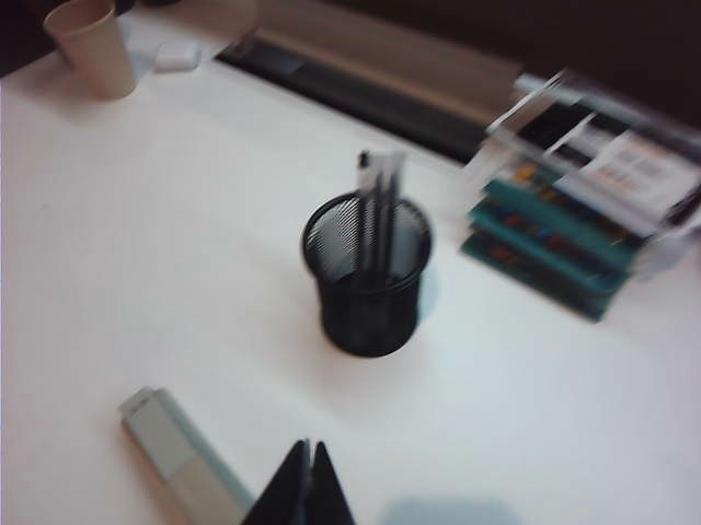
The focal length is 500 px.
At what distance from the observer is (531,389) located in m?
0.37

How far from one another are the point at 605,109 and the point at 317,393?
334 mm

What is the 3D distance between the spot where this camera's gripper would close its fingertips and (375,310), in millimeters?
249

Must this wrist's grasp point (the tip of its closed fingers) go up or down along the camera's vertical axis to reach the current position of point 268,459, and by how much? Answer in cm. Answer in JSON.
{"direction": "down", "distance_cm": 10.4}

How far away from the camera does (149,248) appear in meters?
0.47

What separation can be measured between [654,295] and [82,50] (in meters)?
0.62

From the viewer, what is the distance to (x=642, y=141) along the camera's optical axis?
0.41m

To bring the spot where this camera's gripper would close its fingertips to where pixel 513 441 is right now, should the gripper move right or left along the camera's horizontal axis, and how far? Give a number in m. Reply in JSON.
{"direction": "right", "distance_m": 0.119}

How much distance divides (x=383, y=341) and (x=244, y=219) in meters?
0.20

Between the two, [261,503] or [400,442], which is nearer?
[261,503]

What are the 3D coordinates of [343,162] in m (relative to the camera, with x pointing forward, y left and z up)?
(0.525, 0.014, 0.104)

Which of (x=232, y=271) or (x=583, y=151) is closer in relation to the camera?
(x=583, y=151)

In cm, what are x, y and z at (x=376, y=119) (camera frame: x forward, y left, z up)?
(56.2, -2.2, 15.9)

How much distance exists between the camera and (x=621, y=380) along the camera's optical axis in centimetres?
37.4

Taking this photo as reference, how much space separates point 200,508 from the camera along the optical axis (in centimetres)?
28.8

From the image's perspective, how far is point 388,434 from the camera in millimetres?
360

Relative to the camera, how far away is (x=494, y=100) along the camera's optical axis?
0.54m

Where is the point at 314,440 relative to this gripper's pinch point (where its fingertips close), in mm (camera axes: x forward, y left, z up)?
(265, 21, -93)

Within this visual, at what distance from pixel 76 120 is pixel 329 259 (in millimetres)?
414

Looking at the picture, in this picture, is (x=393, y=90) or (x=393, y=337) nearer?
(x=393, y=337)

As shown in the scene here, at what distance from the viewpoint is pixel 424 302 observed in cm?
42.2

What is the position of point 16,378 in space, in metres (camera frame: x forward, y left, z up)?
(0.401, 0.273, -0.095)

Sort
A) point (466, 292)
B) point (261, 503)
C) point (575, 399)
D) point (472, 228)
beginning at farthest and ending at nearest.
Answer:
1. point (472, 228)
2. point (466, 292)
3. point (575, 399)
4. point (261, 503)

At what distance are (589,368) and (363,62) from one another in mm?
439

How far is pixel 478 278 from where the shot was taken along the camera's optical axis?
1.419 feet

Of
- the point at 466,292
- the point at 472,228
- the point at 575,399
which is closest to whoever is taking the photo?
the point at 575,399

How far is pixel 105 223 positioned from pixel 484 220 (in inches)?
14.34
